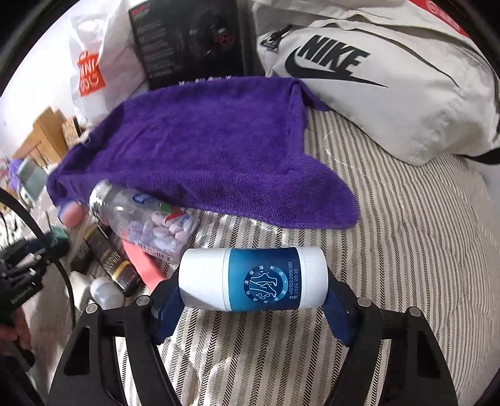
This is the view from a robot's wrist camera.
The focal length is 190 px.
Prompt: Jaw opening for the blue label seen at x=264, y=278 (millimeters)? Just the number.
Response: 34

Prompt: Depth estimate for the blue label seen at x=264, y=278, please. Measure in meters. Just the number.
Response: 0.085

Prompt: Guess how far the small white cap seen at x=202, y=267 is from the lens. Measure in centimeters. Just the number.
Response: 9.0

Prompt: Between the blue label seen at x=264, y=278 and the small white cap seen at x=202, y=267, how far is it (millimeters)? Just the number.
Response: 31

